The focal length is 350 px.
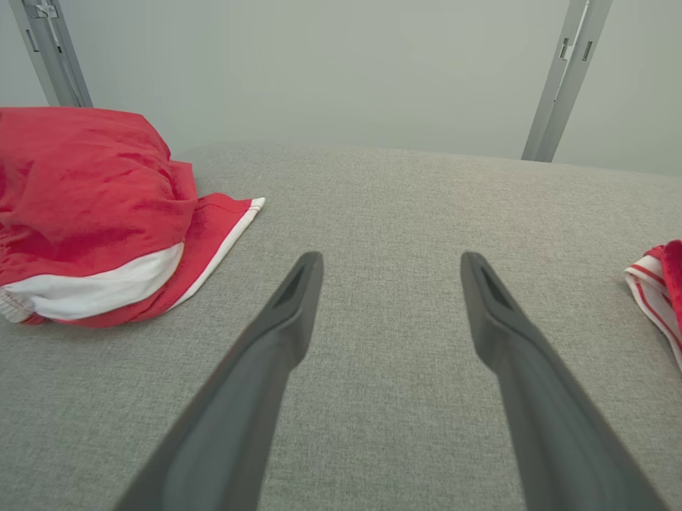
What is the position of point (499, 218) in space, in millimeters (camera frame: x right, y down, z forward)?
(151, -36, 317)

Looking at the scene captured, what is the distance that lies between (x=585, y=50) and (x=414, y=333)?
2.383 feet

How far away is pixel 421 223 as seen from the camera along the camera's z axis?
12.16 inches

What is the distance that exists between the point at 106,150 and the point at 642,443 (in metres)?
0.372

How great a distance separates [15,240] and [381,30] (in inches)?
25.54

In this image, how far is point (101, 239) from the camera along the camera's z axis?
0.220m

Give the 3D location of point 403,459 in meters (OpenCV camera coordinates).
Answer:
(0.031, 0.103, 0.173)

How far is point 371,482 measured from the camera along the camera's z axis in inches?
6.59

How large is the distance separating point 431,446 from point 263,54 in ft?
2.429

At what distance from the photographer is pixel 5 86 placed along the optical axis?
565mm

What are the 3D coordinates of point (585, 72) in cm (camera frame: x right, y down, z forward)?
(48.8, -36.7, 62.5)

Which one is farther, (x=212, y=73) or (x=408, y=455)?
(x=212, y=73)

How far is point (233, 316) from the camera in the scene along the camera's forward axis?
0.234 meters

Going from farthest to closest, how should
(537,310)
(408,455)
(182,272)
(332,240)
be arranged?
(332,240) → (182,272) → (537,310) → (408,455)

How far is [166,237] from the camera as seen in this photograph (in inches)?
9.31

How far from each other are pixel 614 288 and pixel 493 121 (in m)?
0.572

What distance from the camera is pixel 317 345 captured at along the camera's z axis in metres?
0.217

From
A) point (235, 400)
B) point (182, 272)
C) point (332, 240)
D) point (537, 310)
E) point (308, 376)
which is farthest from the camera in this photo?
point (332, 240)

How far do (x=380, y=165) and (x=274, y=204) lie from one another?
14.6cm

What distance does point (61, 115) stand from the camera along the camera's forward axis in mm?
253

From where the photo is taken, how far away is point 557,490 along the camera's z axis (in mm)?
51

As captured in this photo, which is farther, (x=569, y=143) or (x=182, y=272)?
(x=569, y=143)

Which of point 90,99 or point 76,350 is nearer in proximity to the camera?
point 76,350
